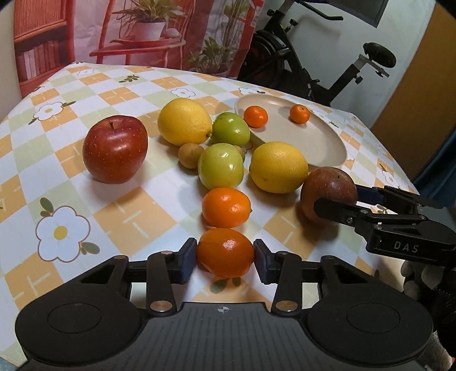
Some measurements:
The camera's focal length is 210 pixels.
### What are the coordinates, in cm, of the mandarin in a camera-centered frame with axes x right, y down, z forward?
(0.1, 3.9, 13.5)

